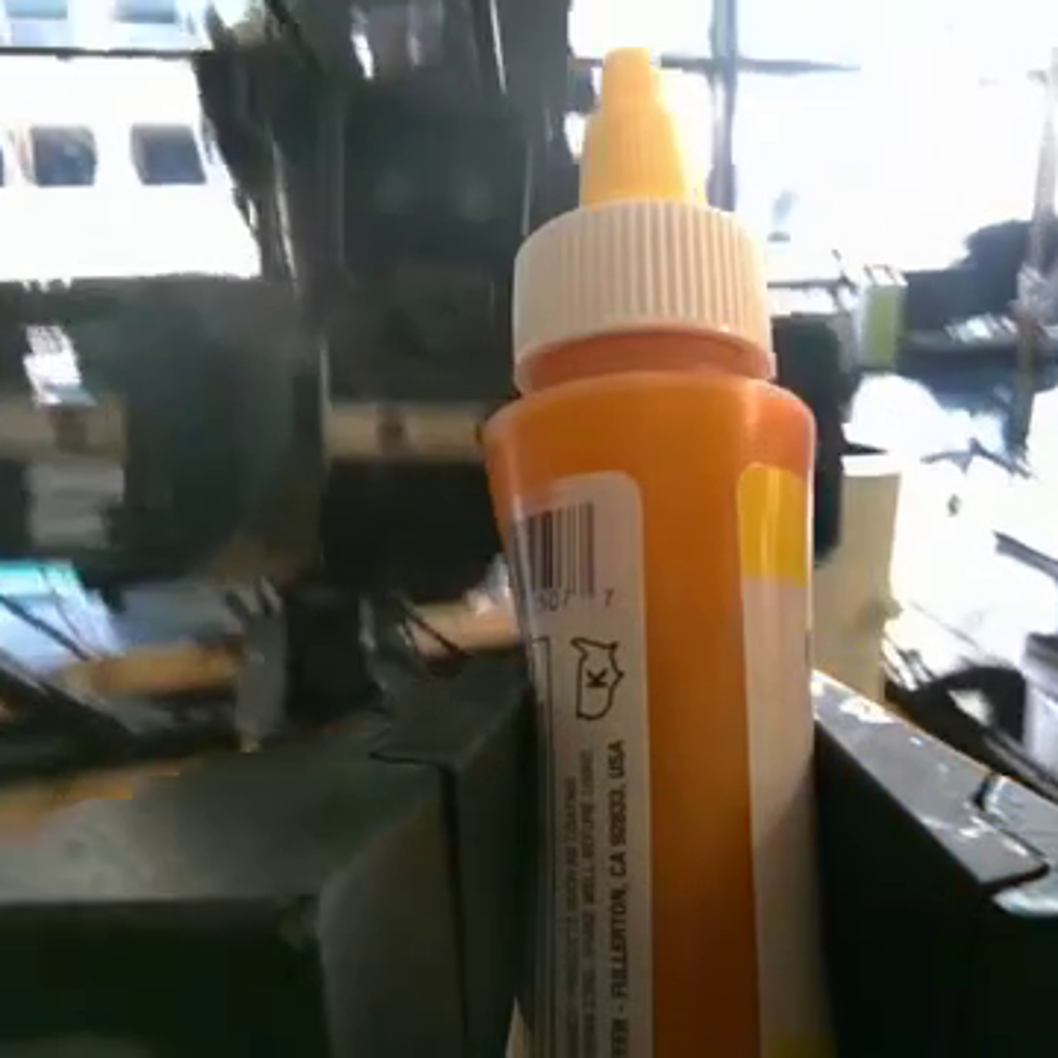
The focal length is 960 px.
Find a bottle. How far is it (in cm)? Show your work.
Pixel: (659, 648)
Edges: (509, 558), (812, 550)
Span in pixels = sqrt((812 - 509)^2 + (558 - 550)^2) = 303 px
Real span ≈ 2.7 cm
Depth = focal length * real span / span in pixels = 960 * 2.7 / 303 = 8.6 cm
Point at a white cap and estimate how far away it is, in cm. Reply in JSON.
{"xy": [642, 280], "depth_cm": 8.2}
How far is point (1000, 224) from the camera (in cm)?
333.8
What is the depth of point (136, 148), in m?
2.949
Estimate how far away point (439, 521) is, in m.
0.205
